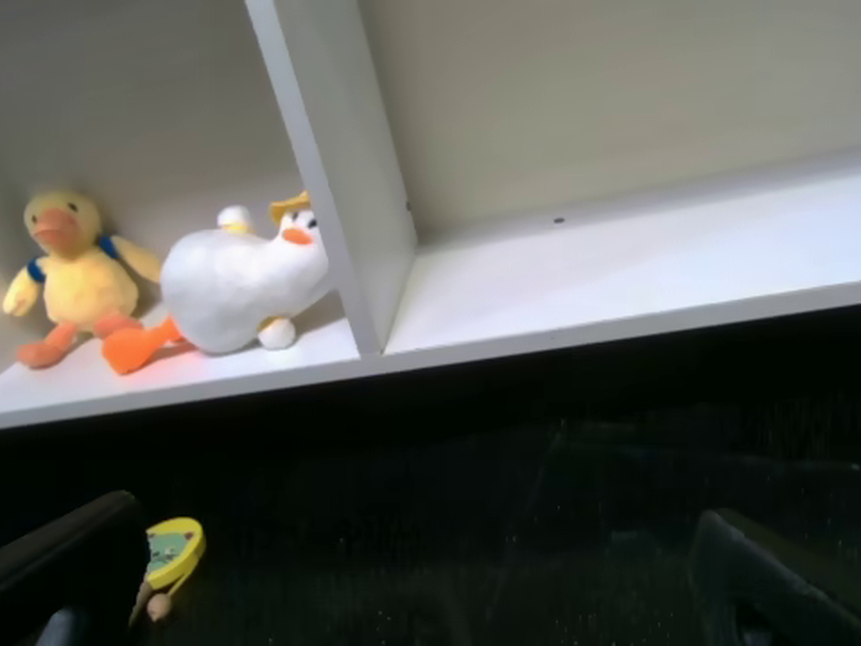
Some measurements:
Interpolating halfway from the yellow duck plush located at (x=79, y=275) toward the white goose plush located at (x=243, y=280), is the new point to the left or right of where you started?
right
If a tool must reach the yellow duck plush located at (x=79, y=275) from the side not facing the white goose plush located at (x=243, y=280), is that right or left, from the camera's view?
left
